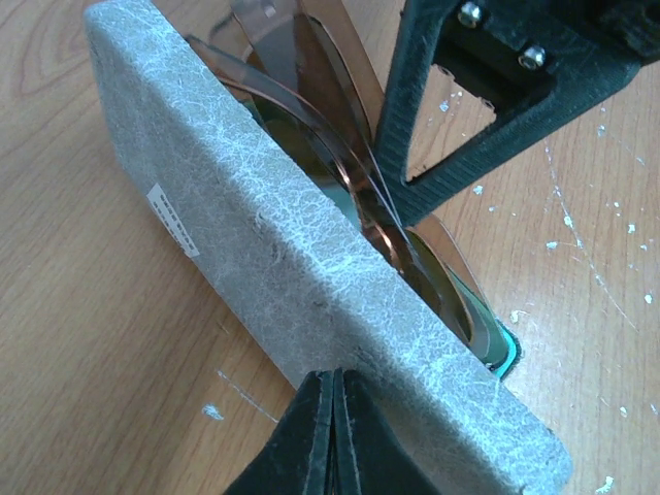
quick q: the case at (x=278, y=258) farther from cam than the small white label at (x=173, y=220)? Write 1 for yes and 0 for no.
0

In this picture, how far from the camera is the surface at (x=455, y=229) (inches)? Tell me briefly.
The surface at (x=455, y=229) sits 8 inches from the camera.

Estimate the camera's range to the surface at (x=102, y=341). I need it in inches. Use a full sentence.
In this image, the depth of the surface at (x=102, y=341) is roughly 6 inches.

Looking at this photo, is the surface at (x=585, y=17) farther from the camera than the surface at (x=371, y=59)? Write 1 for yes and 0 for no.
0

What is the distance between the camera and the surface at (x=68, y=36) (inches)? Use a full sentence.
The range from the camera to the surface at (x=68, y=36) is 8 inches.

The surface at (x=213, y=179) or the surface at (x=76, y=316): which one is farther away from the camera? Use a full sentence.
Given the surface at (x=213, y=179) and the surface at (x=76, y=316), the farther one from the lens is the surface at (x=76, y=316).

